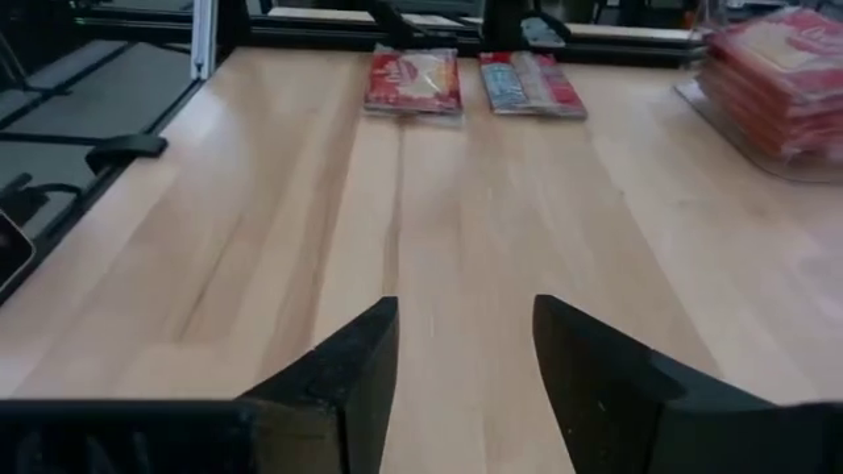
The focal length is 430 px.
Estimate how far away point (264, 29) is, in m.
0.57
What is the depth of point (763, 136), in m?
0.40
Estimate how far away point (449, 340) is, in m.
0.25
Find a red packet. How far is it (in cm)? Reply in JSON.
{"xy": [414, 77], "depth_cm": 48.2}
